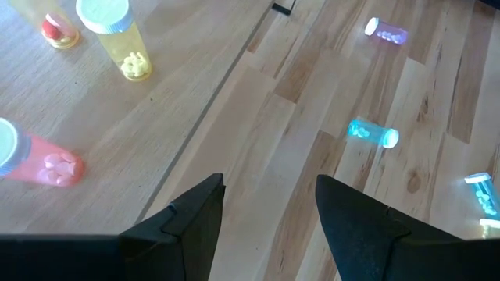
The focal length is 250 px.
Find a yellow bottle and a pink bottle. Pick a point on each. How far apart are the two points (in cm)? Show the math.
Yellow bottle: at (106, 16), depth: about 13.4 cm
Pink bottle: at (35, 161), depth: about 12.3 cm
Difference across the image: about 8.2 cm
Depth difference = 13.4 - 12.3 = 1.1 cm
Straight-line distance = sqrt(difference across the image^2 + depth difference^2) = sqrt(8.2^2 + 1.1^2) = 8.3 cm
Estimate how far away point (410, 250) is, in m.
0.054
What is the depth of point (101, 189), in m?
0.164
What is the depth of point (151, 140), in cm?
17.7
